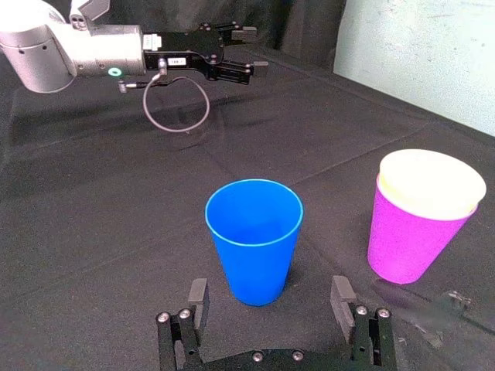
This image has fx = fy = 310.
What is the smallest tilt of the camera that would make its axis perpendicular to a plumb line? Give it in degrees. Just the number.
38

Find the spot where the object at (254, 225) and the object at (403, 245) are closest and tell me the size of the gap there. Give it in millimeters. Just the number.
56

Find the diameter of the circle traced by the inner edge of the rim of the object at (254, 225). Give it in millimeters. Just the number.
60

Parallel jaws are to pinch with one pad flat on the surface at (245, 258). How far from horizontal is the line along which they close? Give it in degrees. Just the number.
8

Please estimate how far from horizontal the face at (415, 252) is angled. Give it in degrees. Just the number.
82

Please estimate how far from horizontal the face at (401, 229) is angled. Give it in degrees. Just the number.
83

